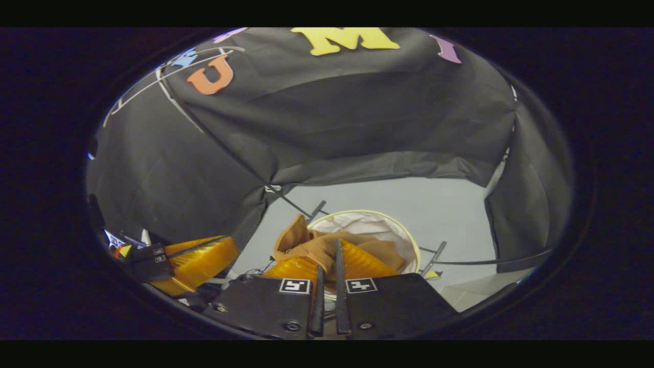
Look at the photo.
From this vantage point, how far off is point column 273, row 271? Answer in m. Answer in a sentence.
The distance between the lens and point column 273, row 271 is 0.093 m.
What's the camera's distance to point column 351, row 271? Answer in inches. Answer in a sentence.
Along the camera's viewing axis, point column 351, row 271 is 3.8 in out.
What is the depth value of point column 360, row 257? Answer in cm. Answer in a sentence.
In camera coordinates, point column 360, row 257 has a depth of 10.9 cm.
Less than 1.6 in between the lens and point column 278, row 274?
No
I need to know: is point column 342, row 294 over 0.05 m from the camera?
Yes
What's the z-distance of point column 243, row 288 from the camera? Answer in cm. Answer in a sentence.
The camera sees point column 243, row 288 at a depth of 6.1 cm.
